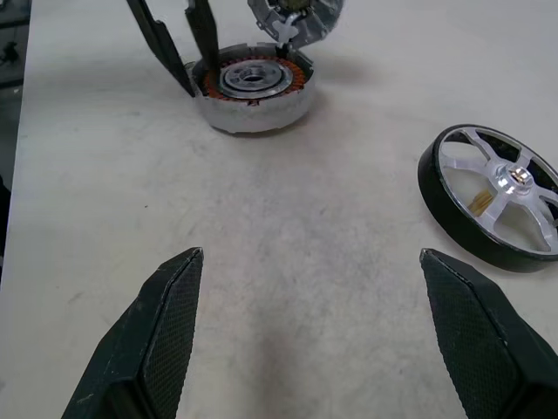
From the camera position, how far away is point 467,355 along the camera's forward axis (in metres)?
0.077

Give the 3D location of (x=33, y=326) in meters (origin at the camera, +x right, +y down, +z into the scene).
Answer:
(-0.096, 0.046, 0.134)

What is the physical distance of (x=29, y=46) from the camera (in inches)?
12.38

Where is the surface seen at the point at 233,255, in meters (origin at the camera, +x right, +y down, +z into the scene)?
(-0.020, 0.021, 0.155)

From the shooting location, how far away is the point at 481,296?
0.248 feet

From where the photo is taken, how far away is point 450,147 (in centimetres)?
16.9

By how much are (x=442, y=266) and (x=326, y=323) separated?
0.056m

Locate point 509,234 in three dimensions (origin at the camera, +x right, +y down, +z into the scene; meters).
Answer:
(0.105, 0.012, 0.156)

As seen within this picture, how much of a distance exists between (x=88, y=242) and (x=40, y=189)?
56 mm

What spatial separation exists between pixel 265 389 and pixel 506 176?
0.131 meters

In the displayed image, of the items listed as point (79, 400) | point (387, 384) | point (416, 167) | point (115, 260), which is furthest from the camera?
point (416, 167)

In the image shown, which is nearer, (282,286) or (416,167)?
(282,286)

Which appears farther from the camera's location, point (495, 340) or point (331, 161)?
point (331, 161)

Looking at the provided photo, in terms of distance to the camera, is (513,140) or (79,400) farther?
(513,140)

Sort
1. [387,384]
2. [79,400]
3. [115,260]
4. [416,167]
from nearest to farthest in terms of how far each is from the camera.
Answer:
[79,400] → [387,384] → [115,260] → [416,167]

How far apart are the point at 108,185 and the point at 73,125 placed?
73 millimetres

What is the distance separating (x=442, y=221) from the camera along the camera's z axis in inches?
5.59

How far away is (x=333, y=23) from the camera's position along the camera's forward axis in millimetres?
211

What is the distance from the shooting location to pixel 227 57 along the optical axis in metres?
0.239

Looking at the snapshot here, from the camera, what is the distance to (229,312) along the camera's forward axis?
0.136m

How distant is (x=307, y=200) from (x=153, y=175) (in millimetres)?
89

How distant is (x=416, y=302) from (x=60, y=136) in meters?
0.229

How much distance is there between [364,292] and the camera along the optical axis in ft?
0.460
